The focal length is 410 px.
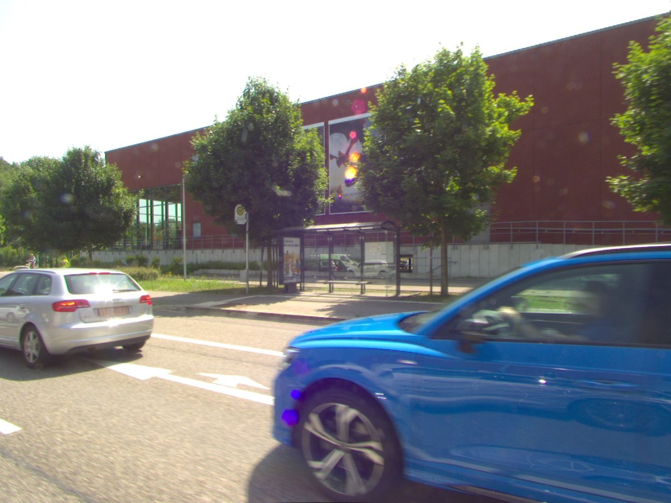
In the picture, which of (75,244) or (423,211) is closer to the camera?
(423,211)

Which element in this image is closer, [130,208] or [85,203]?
[85,203]

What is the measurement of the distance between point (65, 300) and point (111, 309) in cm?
63

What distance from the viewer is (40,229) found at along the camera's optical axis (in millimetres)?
27086

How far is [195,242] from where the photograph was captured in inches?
1437

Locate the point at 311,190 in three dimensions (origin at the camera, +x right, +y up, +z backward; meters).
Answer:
(-0.96, 2.29, -16.25)

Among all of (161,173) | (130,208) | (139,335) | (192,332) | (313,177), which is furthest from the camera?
(161,173)

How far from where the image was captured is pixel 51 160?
28861 millimetres

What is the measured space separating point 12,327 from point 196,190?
11.3m

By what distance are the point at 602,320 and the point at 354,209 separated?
26052 millimetres

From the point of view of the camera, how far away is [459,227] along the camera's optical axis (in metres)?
13.3

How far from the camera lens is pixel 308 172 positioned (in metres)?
16.1

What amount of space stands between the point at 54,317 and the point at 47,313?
177 millimetres

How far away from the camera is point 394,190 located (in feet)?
47.9

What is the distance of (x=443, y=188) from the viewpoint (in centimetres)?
1407

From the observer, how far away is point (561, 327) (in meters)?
3.38

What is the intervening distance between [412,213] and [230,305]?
6.32m

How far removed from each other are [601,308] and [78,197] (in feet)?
91.4

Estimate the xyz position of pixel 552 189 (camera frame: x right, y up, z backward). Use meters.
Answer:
(11.48, 3.15, -22.35)

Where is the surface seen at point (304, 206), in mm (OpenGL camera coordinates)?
(-1330, 1846, -17335)

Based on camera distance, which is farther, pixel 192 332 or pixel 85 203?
pixel 85 203

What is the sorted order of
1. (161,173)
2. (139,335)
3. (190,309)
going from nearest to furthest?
(139,335)
(190,309)
(161,173)

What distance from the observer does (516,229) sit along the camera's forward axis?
76.2ft
